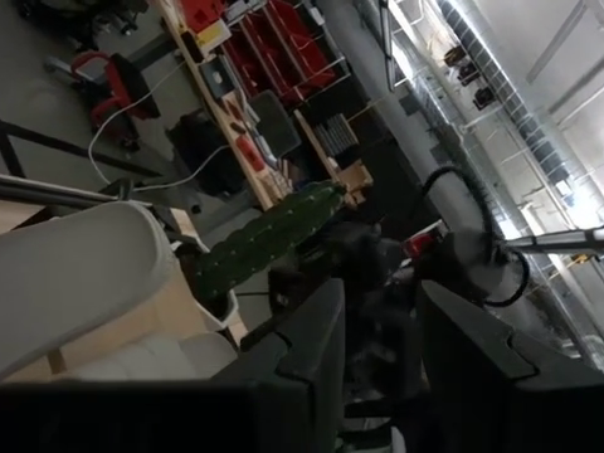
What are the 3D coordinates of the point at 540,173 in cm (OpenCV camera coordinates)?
(218.1, -49.1, 351.2)

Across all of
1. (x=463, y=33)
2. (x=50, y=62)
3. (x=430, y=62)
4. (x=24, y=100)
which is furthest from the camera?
(x=430, y=62)

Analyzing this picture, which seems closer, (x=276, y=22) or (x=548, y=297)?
(x=548, y=297)

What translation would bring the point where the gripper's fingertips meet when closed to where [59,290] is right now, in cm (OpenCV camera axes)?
(-17.4, 2.0, 16.6)

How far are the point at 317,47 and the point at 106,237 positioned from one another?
5.32 metres

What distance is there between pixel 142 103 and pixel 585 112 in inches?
127.77

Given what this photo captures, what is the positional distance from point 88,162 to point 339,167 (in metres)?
3.06

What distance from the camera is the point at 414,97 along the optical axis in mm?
4849

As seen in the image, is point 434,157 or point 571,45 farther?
point 434,157

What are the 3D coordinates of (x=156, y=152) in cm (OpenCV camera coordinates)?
(-112.0, -57.3, 329.9)

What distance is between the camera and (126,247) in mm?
323

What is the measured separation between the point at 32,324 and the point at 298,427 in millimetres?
269

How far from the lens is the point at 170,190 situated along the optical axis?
3042 millimetres

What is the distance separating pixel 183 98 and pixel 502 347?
342.6 centimetres

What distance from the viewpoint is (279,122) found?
3015mm

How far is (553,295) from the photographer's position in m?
4.16

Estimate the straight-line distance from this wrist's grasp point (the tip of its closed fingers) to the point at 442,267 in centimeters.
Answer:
25.5

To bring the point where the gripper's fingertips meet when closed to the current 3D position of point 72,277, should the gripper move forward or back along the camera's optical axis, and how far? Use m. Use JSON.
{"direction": "forward", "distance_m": 0.170}

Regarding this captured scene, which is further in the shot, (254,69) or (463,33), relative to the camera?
(254,69)

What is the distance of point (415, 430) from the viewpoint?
1.95m

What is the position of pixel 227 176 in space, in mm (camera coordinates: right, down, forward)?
(-464, -314, 2638)

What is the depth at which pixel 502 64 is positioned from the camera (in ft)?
11.18

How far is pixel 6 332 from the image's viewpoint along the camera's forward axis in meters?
0.25

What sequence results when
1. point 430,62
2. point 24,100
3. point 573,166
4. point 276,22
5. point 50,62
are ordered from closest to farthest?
point 24,100 < point 50,62 < point 573,166 < point 430,62 < point 276,22

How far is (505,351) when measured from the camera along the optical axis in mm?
63

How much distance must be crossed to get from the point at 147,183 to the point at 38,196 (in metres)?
2.49

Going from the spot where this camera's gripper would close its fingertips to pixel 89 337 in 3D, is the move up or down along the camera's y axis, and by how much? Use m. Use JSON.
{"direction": "down", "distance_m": 0.070}
